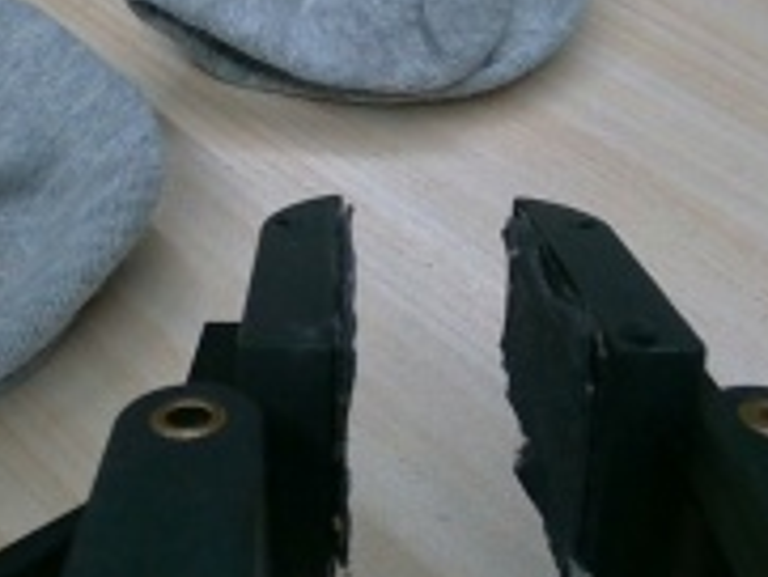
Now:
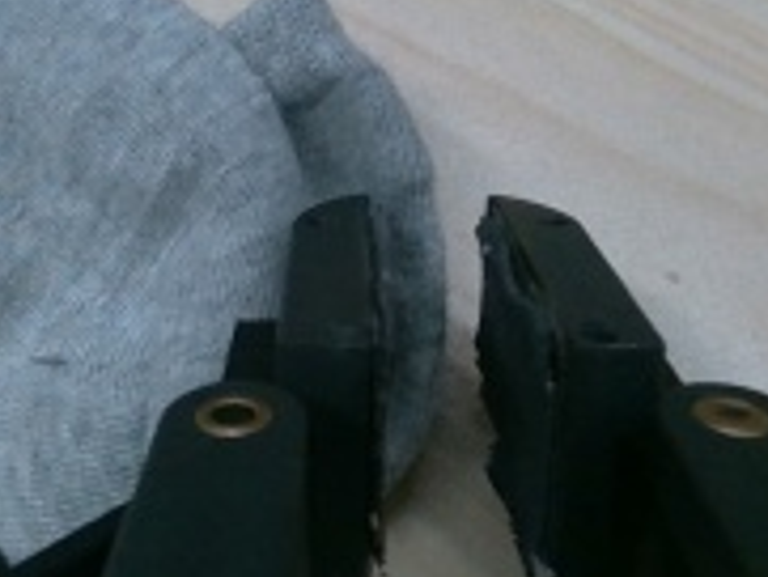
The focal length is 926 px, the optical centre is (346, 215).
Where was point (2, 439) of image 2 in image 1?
[329, 18]
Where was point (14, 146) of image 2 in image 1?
out of view
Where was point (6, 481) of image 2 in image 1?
[336, 34]
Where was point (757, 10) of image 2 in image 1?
out of view
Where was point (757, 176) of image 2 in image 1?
out of view
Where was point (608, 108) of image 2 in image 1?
out of view
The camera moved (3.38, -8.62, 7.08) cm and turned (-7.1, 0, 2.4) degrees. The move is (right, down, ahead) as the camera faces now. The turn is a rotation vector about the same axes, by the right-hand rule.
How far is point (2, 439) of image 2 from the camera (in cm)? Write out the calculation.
Same point in image 1: (329, 18)
Lens distortion: small
With the camera's turn undone = (329, 18) rotated by (7.1, 0, -2.4) degrees = (317, -105)
Disparity in y = -105 - 439 = -544 px
Pixels from centre = -105 - 215 = -320 px
Depth = (focal length · move down - pixels from centre · move ahead) / disparity = (926 · (-8.62) - (-320) · 7.08) / (-544) = (-7982.12 - (-2265.6)) / (-544) = -5716.52 / (-544) = 10.5 cm
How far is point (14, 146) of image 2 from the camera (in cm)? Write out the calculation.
Same point in image 1: out of view, so can't triangulate
Estimated depth ≈ 11.0 cm
